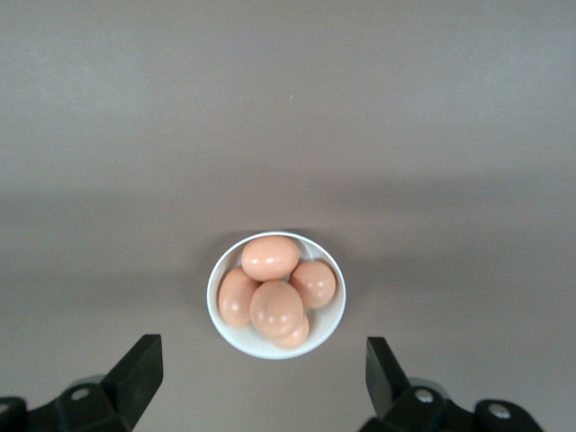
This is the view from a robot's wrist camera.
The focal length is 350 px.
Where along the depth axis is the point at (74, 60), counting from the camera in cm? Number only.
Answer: 28.7
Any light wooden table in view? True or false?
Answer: False.
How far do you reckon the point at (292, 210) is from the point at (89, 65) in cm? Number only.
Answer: 21.1
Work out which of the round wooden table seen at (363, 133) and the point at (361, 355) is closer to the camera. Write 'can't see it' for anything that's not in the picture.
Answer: can't see it
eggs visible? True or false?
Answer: True.
